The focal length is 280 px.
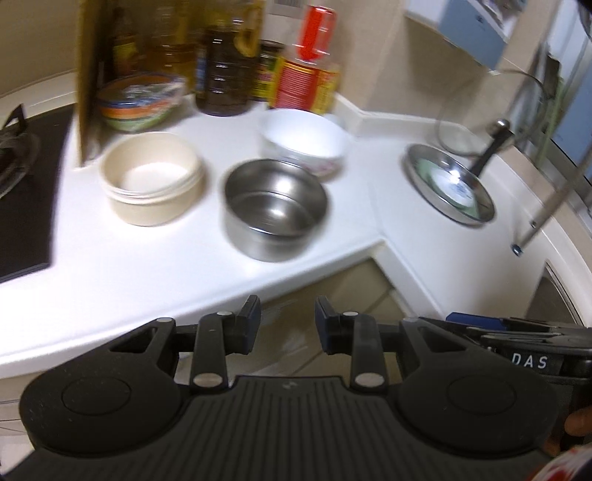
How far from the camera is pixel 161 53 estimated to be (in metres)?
0.396

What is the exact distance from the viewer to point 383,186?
16.40 inches

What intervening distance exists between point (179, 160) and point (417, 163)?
408 millimetres

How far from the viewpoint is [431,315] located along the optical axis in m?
0.292

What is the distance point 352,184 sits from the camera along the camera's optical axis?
39.8cm

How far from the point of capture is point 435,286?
0.307 m

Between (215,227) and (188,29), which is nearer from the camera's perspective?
(215,227)

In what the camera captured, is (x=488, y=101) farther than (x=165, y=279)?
Yes

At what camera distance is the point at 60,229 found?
235 mm

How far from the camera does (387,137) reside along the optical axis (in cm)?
53.4

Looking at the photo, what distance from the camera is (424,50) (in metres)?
0.396

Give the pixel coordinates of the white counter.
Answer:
[185, 266]

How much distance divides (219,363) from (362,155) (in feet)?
1.513

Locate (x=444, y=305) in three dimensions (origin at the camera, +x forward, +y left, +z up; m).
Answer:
(0.292, -0.189, -0.087)

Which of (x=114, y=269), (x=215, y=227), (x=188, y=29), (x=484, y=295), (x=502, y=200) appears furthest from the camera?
(x=502, y=200)

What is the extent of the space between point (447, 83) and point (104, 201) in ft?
2.345

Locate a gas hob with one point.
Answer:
(26, 185)

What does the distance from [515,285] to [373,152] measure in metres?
0.365

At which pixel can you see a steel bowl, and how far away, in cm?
[276, 207], 32.8 cm

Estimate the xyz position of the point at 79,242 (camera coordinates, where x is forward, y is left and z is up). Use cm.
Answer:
(23.4, 22.6, -0.8)

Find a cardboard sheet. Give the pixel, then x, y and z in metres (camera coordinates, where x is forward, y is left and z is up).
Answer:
(89,74), at (0.274, 0.296, 0.236)

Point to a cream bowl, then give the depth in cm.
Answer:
(152,178), 31.5 cm

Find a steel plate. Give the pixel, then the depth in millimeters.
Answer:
(450,185), 460 millimeters
